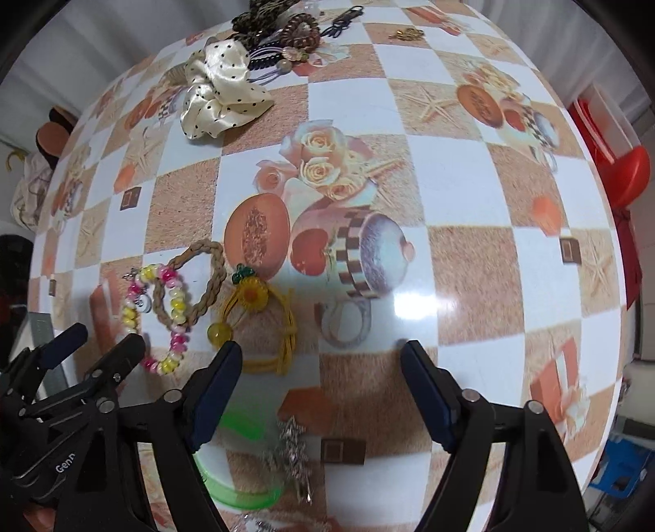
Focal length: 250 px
(1) If you measured from the camera, would the spot at (357, 135) or the spot at (492, 302) be closer?
Solution: The spot at (492, 302).
(2) Give me the depth of the spot at (393, 320). Roughly is fine.
Solution: Roughly 13 cm.
(3) depth from camera for the spot at (493, 199)
Roughly is fine.
Solution: Roughly 13 cm.
(4) How far is the spot at (357, 163) from me, looking through this camera? Roughly is fine.
Solution: Roughly 14 cm.
(5) Does the spot at (452, 123) fall at a range of less than 30 cm from the camera?
Solution: Yep.
(6) i need the depth for the spot at (157, 377)
Roughly is fine.
Solution: Roughly 14 cm.
